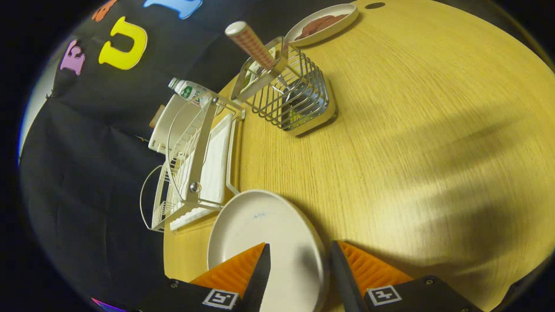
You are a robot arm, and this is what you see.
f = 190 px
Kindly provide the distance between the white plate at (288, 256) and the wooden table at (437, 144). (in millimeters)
175

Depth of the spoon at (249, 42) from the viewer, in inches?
4.0

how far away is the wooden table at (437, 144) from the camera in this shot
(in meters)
0.108

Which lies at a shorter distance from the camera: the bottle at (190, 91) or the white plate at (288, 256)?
white plate

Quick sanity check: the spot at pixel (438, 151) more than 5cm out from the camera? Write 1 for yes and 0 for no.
1

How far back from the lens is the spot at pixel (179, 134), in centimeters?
51.5

